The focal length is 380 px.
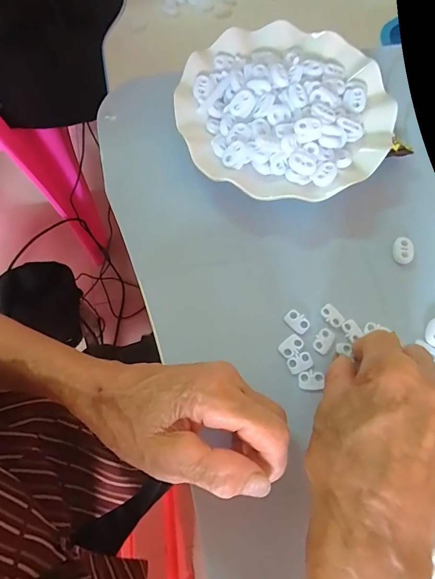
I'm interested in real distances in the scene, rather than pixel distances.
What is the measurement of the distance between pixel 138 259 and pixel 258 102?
163 millimetres

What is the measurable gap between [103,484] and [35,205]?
102.7 cm

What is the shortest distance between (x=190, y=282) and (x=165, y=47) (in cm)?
36.9

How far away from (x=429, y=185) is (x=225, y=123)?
0.179 metres

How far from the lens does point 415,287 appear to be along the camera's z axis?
0.967 ft

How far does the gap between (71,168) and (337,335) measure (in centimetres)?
73.5

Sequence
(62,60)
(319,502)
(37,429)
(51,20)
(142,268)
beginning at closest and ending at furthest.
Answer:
(319,502) → (142,268) → (37,429) → (51,20) → (62,60)

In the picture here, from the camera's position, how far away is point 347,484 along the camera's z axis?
17.2 centimetres

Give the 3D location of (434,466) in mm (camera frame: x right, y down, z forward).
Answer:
(99, 81, 175)

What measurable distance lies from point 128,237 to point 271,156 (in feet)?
0.426

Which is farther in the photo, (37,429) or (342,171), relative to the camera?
(37,429)

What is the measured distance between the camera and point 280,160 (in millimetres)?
305

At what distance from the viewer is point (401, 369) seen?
185 mm

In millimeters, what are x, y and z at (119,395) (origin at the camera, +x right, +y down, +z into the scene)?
(-54, 58, 209)

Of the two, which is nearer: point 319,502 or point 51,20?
point 319,502

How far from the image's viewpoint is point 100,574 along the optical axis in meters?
0.360

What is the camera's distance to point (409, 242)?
0.300m

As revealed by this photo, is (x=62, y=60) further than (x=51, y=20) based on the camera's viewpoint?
Yes

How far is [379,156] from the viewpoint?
1.009ft

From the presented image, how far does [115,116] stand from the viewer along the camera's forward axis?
0.342m

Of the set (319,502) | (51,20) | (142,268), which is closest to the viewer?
(319,502)

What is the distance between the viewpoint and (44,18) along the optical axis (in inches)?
22.53

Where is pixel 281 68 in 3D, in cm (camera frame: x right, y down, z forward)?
(5.4, -18.6, 32.0)
